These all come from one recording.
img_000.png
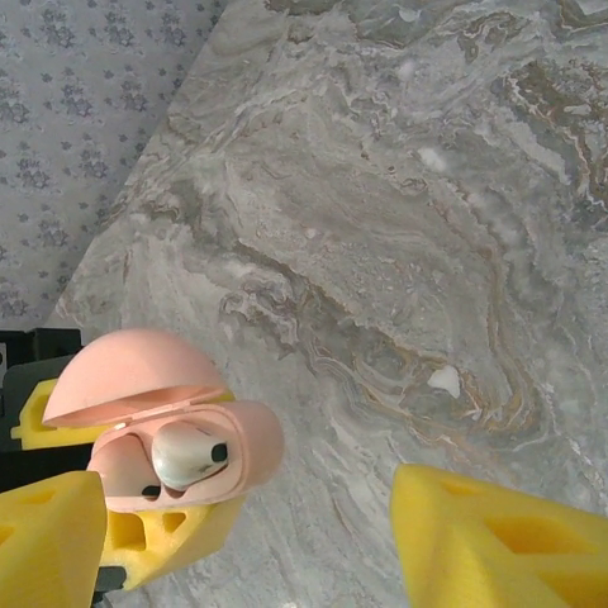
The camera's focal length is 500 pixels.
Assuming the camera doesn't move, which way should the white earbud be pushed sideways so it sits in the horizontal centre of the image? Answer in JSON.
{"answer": "right"}
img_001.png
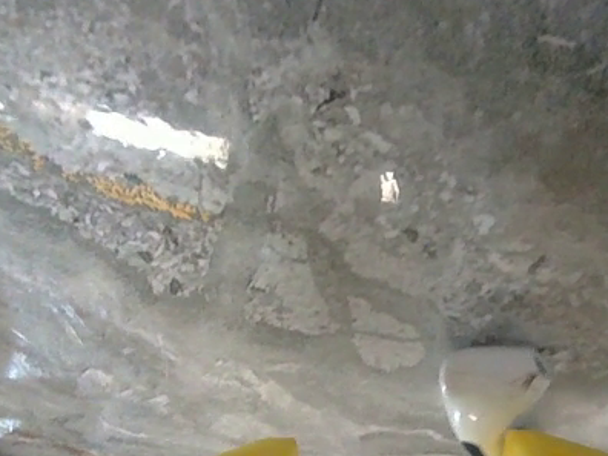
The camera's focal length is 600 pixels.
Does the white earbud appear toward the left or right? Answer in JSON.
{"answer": "right"}
